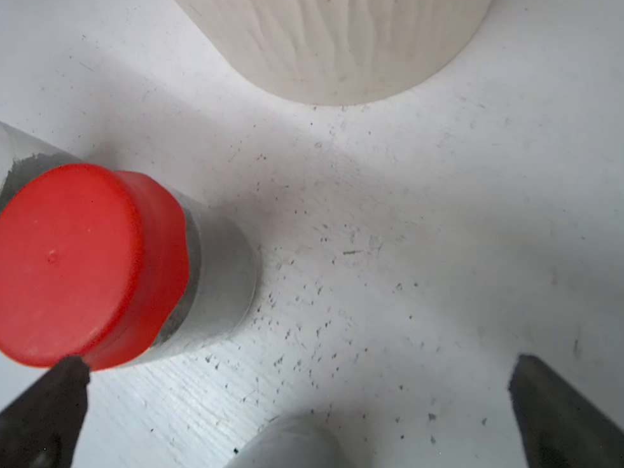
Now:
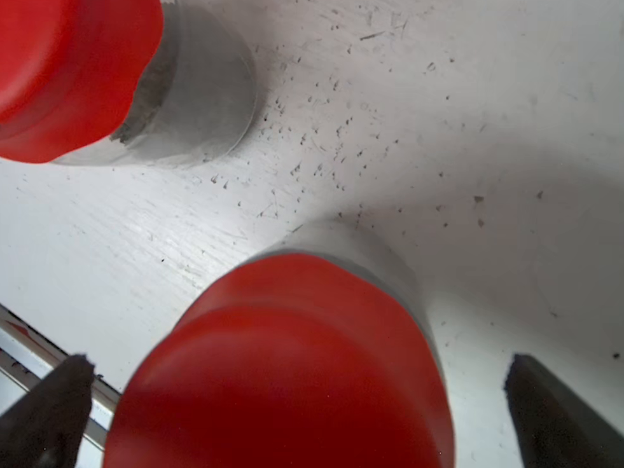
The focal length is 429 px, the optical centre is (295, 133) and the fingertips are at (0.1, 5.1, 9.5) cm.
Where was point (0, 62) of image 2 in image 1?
[79, 319]
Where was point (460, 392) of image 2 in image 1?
out of view
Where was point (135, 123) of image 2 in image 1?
[156, 344]
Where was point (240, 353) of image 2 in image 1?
out of view
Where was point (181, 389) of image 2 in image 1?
out of view
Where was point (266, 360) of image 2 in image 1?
out of view
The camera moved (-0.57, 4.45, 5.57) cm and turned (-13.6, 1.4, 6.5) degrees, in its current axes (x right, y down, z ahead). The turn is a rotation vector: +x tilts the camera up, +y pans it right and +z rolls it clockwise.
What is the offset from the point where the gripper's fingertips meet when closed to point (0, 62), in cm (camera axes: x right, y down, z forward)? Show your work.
In image 1: (79, 319)
Lens distortion: small, but non-square pixels can throw off triangulation
Depth by eye ≈ 9.2 cm
Right of the camera = (x − centre x) × depth / focal length = (0 − 295) × 9.2 / 429 = -6.3 cm
Down from the camera = (y − centre y) × depth / focal length = (62 − 133) × 9.2 / 429 = -1.5 cm
Offset = (right, down, depth) − fingertips = (-6.3, -1.5, 9.2) − (0.1, 5.1, 9.5) = (-6.4, -6.6, -0.3) cm
Would the fingertips close on that exact spot? no
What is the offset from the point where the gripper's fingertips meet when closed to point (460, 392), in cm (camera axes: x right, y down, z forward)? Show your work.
In image 1: out of view, so can't triangulate
Depth by eye ≈ 18.8 cm
Right of the camera ≈ 7.2 cm
Down from the camera ≈ 10.6 cm
Offset = (right, down, depth) − fingertips = (7.2, 10.6, 18.8) − (0.1, 5.1, 9.5) = (7.1, 5.5, 9.3) cm
Would the fingertips close on that exact spot? no
